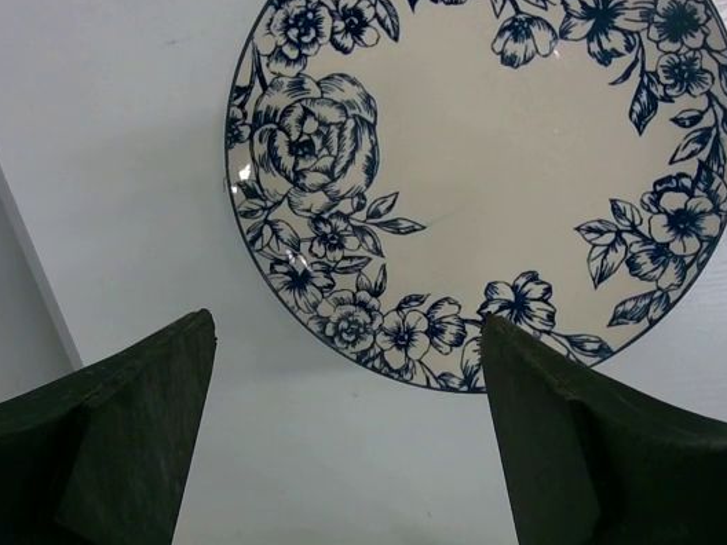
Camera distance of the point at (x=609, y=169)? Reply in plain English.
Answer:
The depth of the point at (x=609, y=169) is 0.235 metres.
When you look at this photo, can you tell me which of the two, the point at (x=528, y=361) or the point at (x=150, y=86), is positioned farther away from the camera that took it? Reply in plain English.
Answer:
Of the point at (x=528, y=361) and the point at (x=150, y=86), the one farther from the camera is the point at (x=150, y=86).
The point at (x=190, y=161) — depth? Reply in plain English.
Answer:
The point at (x=190, y=161) appears at a camera distance of 0.277 metres.
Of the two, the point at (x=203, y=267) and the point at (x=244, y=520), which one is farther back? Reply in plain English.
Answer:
Of the point at (x=203, y=267) and the point at (x=244, y=520), the one with the larger depth is the point at (x=244, y=520).
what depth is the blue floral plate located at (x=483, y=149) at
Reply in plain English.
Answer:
The camera is separated from the blue floral plate located at (x=483, y=149) by 0.244 metres.
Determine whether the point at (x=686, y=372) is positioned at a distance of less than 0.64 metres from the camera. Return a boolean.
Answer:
True
